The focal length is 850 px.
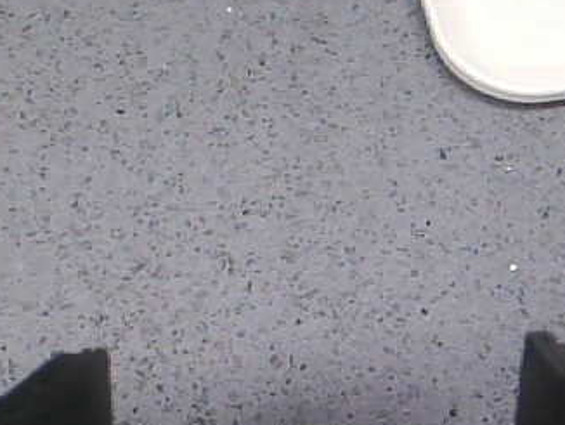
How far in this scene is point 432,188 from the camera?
0.953ft

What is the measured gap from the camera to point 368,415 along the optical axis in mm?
254

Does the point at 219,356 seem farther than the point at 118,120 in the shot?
No

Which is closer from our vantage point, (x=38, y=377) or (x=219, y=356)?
(x=38, y=377)

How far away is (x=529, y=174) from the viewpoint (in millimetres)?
294

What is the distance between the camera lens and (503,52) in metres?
0.32

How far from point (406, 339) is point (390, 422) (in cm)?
2.7

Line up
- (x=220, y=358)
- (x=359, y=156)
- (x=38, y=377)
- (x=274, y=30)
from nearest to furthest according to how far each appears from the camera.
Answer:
(x=38, y=377), (x=220, y=358), (x=359, y=156), (x=274, y=30)

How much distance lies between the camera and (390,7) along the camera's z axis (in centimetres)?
32.5

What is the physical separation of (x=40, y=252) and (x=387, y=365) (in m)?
0.12

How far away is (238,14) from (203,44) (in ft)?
0.06

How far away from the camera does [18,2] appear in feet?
1.05

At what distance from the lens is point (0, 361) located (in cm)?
26.0

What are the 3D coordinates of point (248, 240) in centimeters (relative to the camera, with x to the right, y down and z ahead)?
(-1.1, 0.9, 28.0)

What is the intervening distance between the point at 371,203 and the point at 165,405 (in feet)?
0.31

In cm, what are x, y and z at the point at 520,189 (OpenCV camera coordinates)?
(8.2, -0.8, 29.1)

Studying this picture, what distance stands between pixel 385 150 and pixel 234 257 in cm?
6.6

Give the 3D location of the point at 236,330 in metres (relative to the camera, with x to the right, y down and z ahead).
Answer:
(-0.014, 0.037, 0.266)

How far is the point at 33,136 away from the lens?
296 mm

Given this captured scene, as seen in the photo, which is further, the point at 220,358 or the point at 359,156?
the point at 359,156

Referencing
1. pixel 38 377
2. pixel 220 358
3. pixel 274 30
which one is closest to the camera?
pixel 38 377

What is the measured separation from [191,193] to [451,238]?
88mm

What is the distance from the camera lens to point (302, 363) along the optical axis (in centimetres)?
26.1
